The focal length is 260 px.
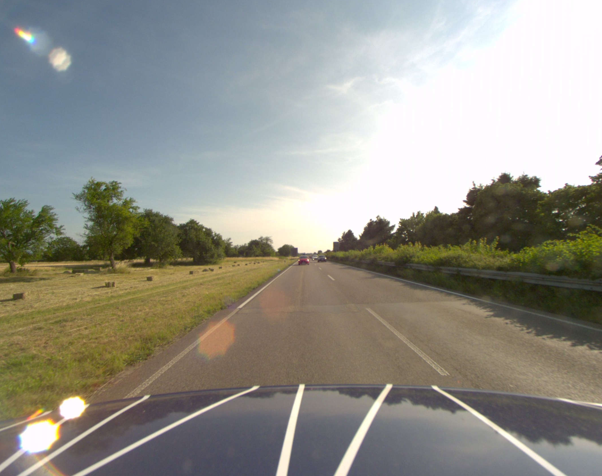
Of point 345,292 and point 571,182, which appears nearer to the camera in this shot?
point 345,292

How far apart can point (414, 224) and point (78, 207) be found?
2294 inches

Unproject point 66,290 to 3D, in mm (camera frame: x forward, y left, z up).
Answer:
(15742, 14379, -3252)

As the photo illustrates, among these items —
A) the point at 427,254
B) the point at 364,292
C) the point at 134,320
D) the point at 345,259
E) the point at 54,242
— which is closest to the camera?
the point at 134,320

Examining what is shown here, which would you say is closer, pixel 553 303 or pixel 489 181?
pixel 553 303

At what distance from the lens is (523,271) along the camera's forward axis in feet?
24.4

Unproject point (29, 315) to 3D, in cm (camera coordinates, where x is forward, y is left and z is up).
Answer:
(883, 938, -272)

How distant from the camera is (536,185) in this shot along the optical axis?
114 ft

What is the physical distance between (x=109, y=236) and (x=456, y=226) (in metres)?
48.9

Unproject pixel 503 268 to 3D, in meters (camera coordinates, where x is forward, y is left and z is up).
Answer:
(8.37, -6.64, -1.01)

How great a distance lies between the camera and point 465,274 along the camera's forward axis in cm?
1035

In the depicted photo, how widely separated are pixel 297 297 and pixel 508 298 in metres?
6.75

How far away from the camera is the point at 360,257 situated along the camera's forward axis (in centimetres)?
2938

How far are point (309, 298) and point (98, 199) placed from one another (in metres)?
27.5

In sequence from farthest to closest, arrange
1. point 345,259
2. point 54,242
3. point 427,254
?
1. point 345,259
2. point 54,242
3. point 427,254

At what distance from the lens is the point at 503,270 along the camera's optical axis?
8300 mm

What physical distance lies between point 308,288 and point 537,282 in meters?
8.19

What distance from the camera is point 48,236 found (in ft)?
89.8

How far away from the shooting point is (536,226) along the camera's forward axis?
2820 centimetres

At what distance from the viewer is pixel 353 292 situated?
10675 mm

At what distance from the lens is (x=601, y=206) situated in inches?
846

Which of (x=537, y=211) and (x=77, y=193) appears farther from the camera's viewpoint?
(x=537, y=211)

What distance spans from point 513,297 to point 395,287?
14.9 ft
